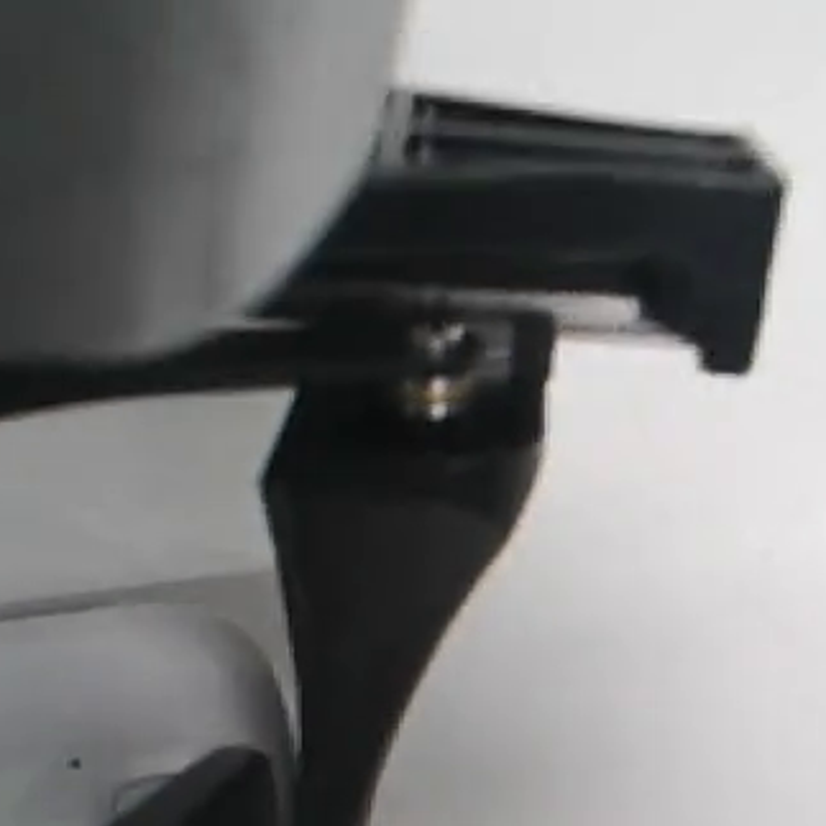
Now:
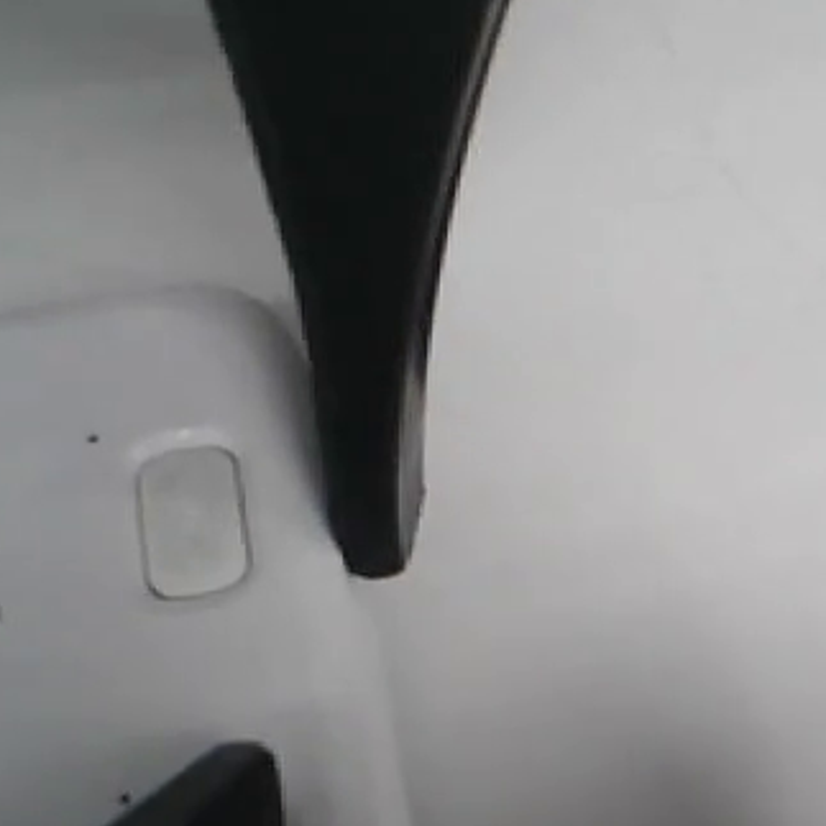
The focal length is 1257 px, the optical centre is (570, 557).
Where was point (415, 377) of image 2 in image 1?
[387, 750]
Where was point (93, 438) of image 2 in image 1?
[74, 762]
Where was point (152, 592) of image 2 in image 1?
out of view
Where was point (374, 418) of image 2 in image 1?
[350, 792]
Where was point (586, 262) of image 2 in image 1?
[524, 562]
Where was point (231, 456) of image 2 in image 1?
hidden
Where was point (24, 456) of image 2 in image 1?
[7, 776]
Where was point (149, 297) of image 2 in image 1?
[132, 618]
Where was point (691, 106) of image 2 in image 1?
[624, 419]
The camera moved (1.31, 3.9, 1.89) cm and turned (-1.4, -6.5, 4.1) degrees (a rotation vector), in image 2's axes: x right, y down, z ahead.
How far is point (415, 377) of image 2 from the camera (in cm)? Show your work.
In image 1: (387, 750)
Lens distortion: small
Without the rotation = (387, 750) rotated by (1.4, 6.5, -4.1) degrees = (544, 724)
Parallax in y = 724 - 377 = 347 px
Pixels from centre = 724 - 557 = 167 px
Depth = (focal length · move down - pixels from centre · move ahead) / parallax = (1257 · 3.9 - 167 · 1.89) / 347 = (4902.3 - 315.63) / 347 = 4586.67 / 347 = 13.2 cm
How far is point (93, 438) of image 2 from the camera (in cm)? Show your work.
In image 1: (74, 762)
Lens distortion: small
Without the rotation = (74, 762) rotated by (1.4, 6.5, -4.1) degrees = (248, 752)
Parallax in y = 752 - 438 = 314 px
Pixels from centre = 752 - 557 = 195 px
Depth = (focal length · move down - pixels from centre · move ahead) / parallax = (1257 · 3.9 - 195 · 1.89) / 314 = (4902.3 - 368.55) / 314 = 4533.75 / 314 = 14.4 cm
